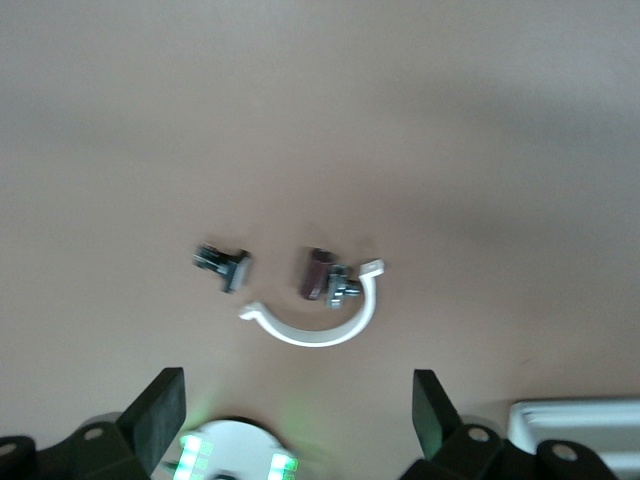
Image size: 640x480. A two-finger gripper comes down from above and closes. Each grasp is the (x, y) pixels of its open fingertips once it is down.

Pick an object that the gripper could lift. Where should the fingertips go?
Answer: [[220, 287], [223, 248]]

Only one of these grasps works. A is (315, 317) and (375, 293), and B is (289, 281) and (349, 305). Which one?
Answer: B

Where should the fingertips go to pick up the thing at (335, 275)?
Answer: [[294, 292], [353, 262]]

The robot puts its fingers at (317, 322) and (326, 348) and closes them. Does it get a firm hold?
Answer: Yes

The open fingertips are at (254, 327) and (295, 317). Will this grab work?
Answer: Yes

